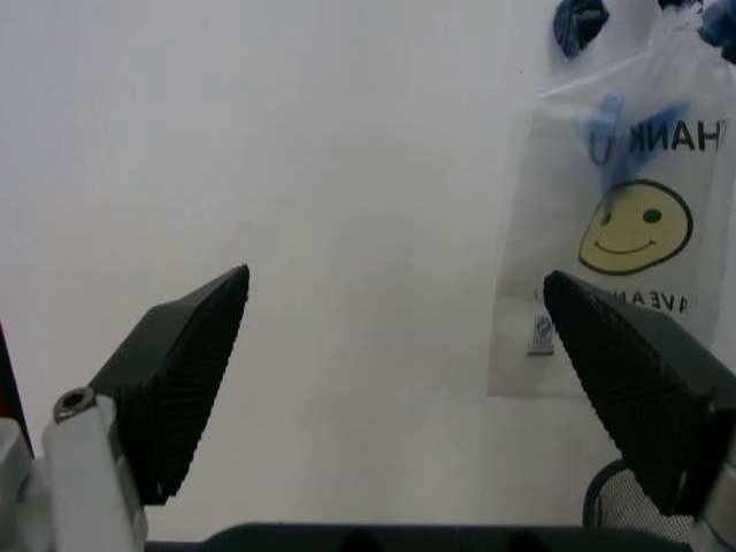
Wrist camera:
range to the surface at (162,135) = 16.8 inches
camera depth of the surface at (623,174) = 17.0 inches
the surface at (392,335) camera depth = 18.8 inches
the surface at (623,174) to the surface at (392,335) straight line = 12.0 inches
the surface at (317,192) camera distance = 17.3 inches
the surface at (98,230) depth = 17.8 inches
the surface at (59,277) range from camera = 18.3 inches
